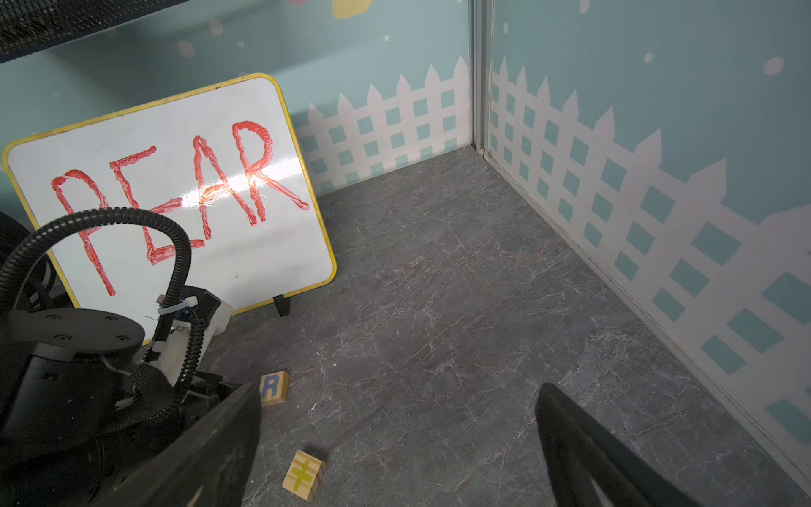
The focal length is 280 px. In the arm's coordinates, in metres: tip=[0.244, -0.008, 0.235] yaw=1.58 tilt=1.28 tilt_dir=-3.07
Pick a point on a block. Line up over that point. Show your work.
Block: at (305, 474)
Where the gripper would land: (451, 506)
Offset right in the image ≈ -0.137 m
Offset up in the image ≈ 0.021 m
Image right, in the arm's axes = (cos(yaw), sin(yaw)) = (cos(1.58), sin(1.58)) = (-0.009, 1.000)
Image up, in the arm's axes = (-sin(yaw), cos(yaw)) = (-1.000, -0.009)
Move = offset right × image right + offset up × image up = -0.137 × (-0.009, 1.000) + 0.021 × (-1.000, -0.009) = (-0.020, -0.137) m
Target = tip + move = (0.244, -0.008) + (-0.020, -0.137) = (0.224, -0.145) m
Distance to move = √((-0.020)² + (-0.137)²) = 0.138 m
Lined up to begin with (within 0.02 m)? 0.138 ≥ 0.02, so no
